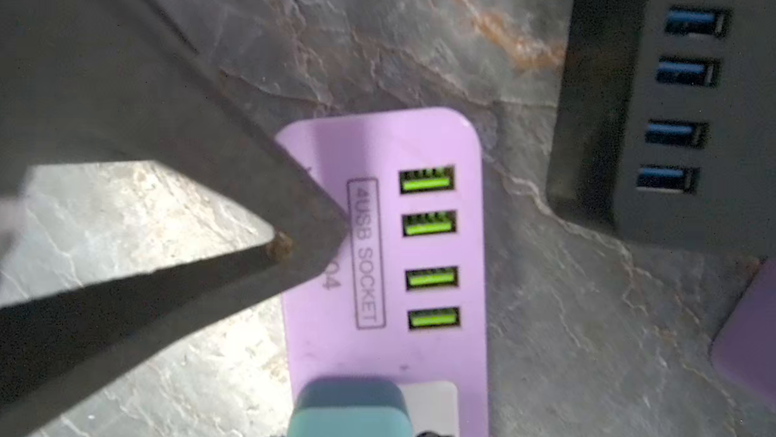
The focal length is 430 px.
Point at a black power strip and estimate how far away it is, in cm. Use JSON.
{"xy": [721, 14], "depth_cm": 9.1}
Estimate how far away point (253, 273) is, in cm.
8.0
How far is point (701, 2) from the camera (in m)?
0.090
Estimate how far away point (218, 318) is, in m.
0.079
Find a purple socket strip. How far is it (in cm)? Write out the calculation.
Location: (350, 335)
Opposite edges: (286, 324), (485, 317)
Size in pixels = √((485 − 286)² + (324 − 317)²) = 199 px
Physical size ≈ 4.8 cm
Distance from the camera = focal length × physical size / size in pixels = 430 × 4.8 / 199 = 10.4 cm
